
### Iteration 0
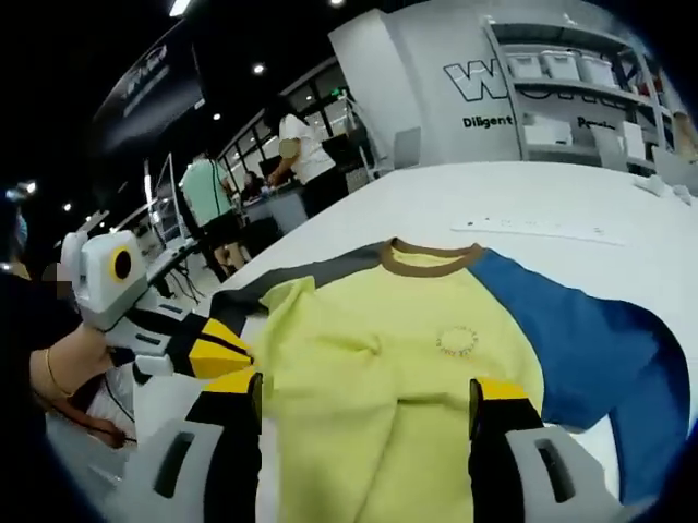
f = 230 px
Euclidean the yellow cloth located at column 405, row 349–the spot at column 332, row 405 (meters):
0.078
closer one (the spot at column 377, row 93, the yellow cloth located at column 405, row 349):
yellow cloth located at column 405, row 349
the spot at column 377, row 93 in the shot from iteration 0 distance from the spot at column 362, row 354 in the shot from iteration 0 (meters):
2.547

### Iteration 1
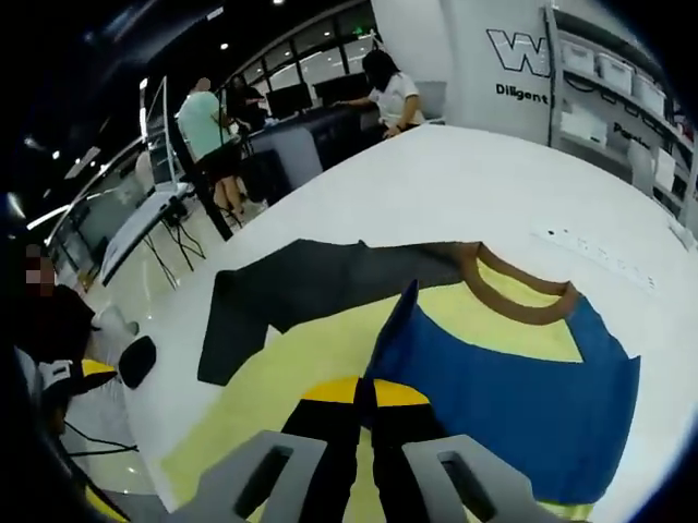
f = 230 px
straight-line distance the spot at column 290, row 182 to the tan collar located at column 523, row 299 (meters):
2.370
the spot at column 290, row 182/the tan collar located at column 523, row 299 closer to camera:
tan collar located at column 523, row 299

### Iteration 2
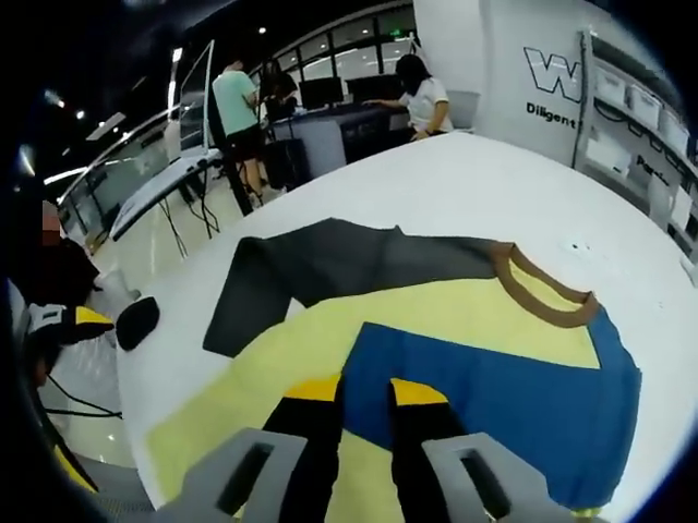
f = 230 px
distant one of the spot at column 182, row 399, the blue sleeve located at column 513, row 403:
spot at column 182, row 399
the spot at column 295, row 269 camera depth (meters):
0.237
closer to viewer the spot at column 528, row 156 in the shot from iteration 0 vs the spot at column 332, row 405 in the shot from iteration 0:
spot at column 332, row 405 in the shot from iteration 0
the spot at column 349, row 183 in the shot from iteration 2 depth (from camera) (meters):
0.412
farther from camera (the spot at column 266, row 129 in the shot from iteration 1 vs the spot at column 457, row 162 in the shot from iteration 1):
spot at column 266, row 129 in the shot from iteration 1
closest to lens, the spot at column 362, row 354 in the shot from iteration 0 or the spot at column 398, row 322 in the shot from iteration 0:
spot at column 362, row 354 in the shot from iteration 0
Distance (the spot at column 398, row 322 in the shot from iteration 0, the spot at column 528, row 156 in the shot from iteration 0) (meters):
1.942
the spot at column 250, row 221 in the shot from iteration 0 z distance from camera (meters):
2.575
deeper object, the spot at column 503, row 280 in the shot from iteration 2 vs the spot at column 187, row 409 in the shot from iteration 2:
spot at column 503, row 280 in the shot from iteration 2
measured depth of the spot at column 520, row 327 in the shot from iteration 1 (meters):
0.171
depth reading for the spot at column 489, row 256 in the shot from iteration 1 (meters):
0.228
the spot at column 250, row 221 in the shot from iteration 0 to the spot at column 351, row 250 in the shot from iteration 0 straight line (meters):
2.660
